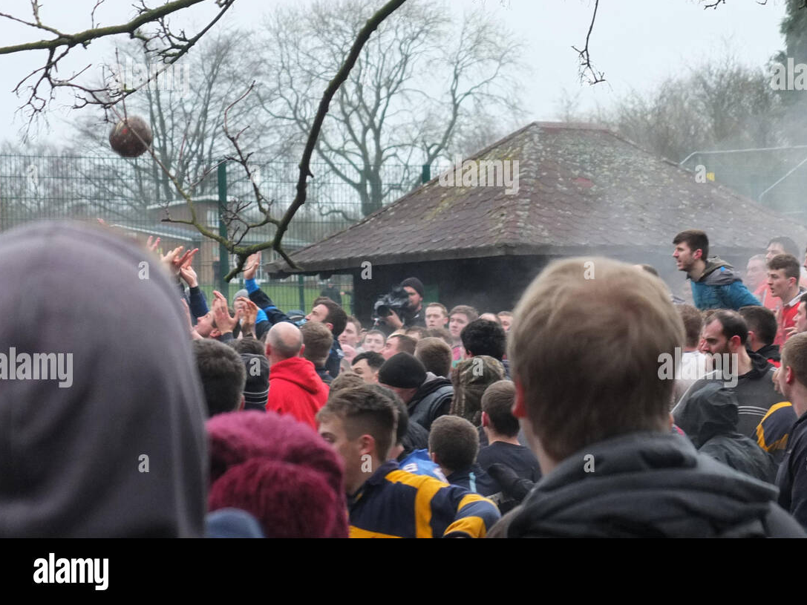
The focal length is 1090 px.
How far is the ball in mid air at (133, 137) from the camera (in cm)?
664.6
